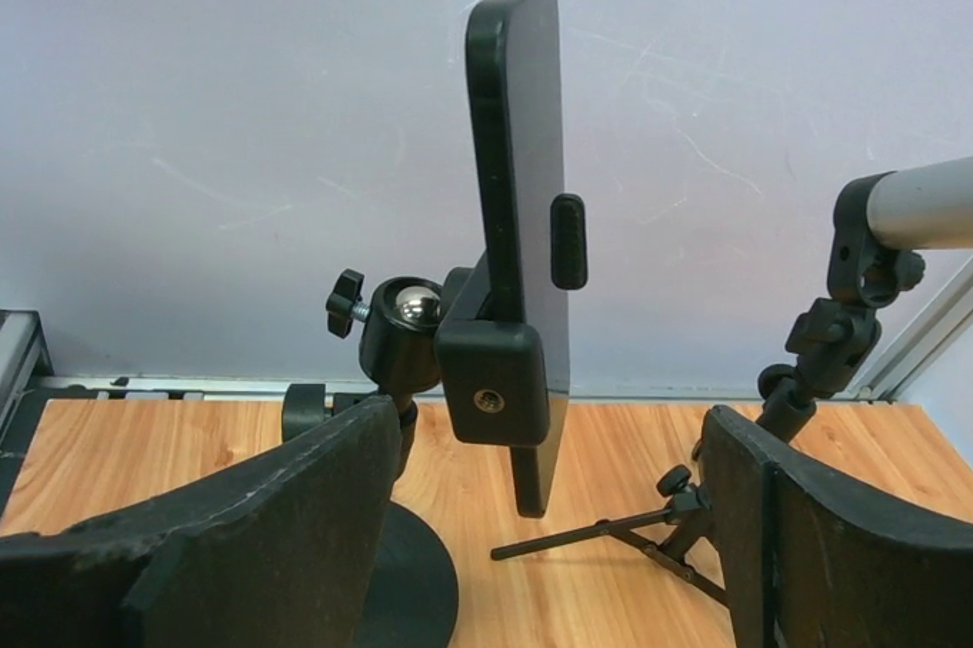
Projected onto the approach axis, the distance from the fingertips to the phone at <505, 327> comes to 12 mm.
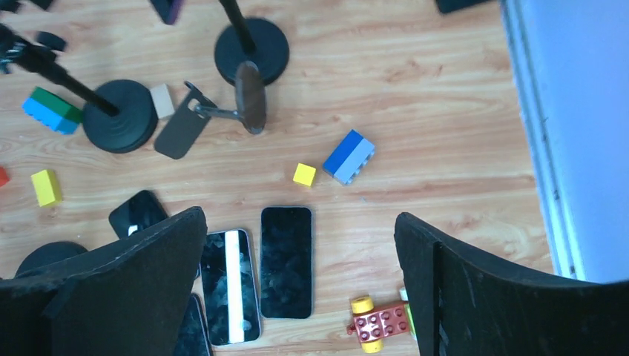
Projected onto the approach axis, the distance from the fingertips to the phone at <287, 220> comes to 147 mm.
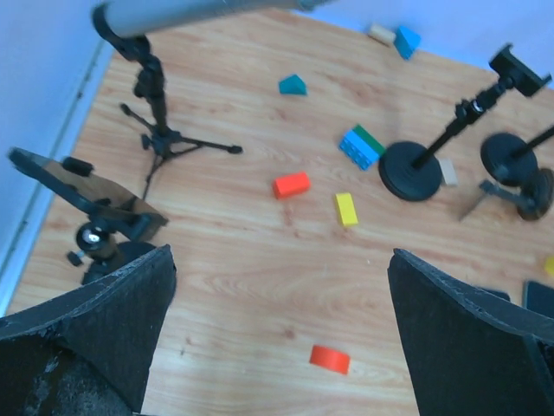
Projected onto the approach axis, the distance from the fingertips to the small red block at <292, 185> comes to 299 mm.
